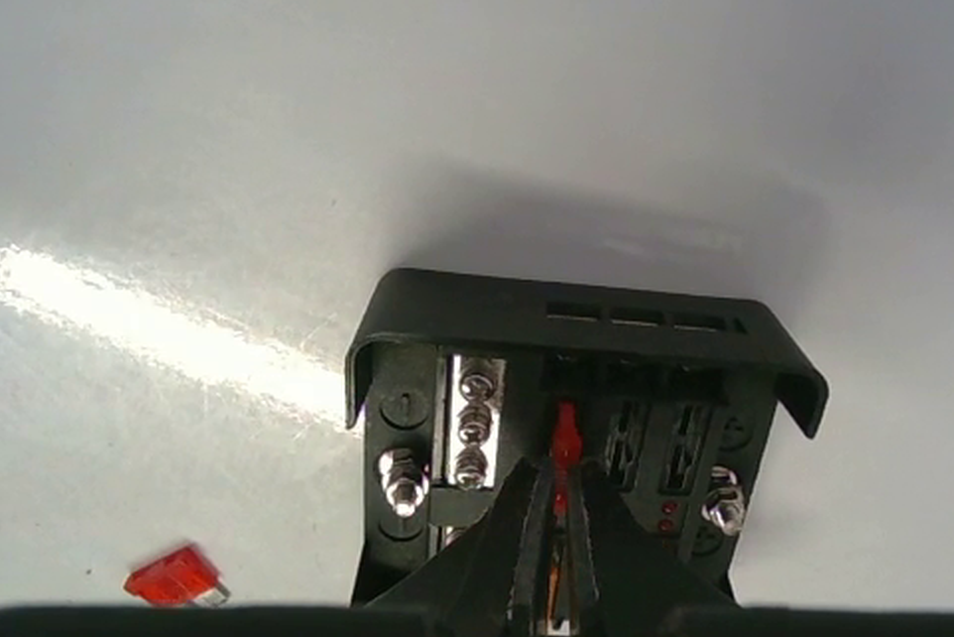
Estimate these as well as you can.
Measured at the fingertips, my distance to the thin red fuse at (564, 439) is 0.8 cm.
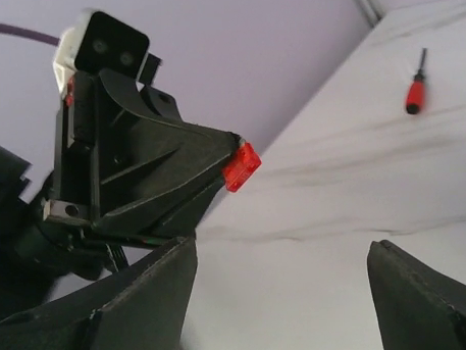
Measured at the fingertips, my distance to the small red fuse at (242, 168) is 3.6 cm.
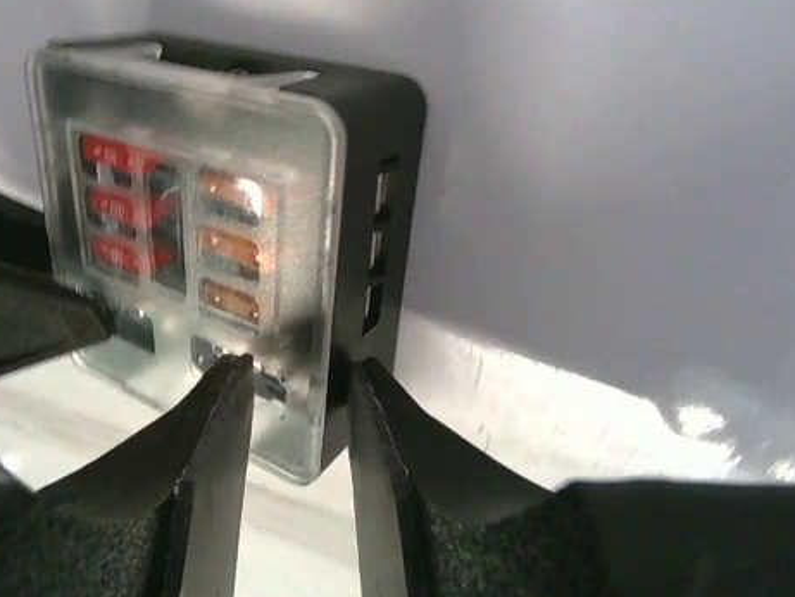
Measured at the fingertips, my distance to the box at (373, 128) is 5.6 cm.
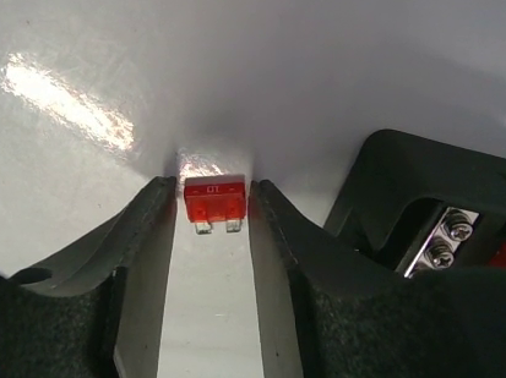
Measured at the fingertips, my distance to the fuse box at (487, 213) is 7.9 cm.
